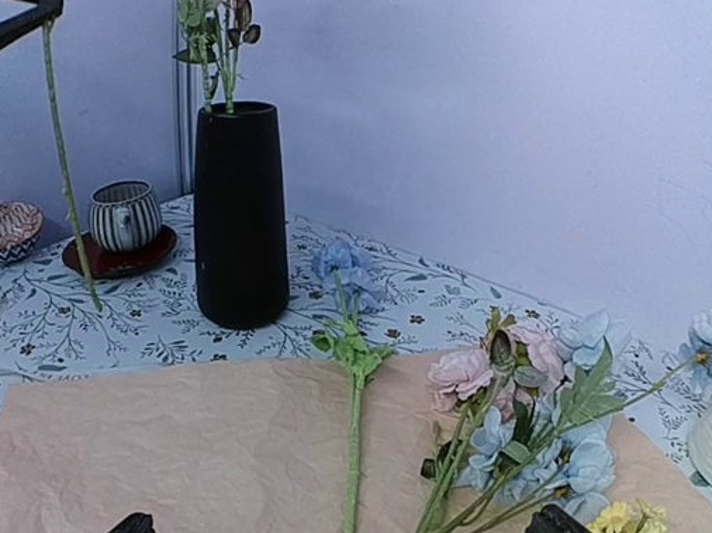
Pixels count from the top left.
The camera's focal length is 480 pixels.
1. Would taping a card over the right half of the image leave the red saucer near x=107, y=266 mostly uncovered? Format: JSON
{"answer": "yes"}
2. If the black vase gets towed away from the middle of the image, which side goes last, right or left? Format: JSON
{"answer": "right"}
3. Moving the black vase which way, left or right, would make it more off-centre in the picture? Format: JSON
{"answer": "left"}
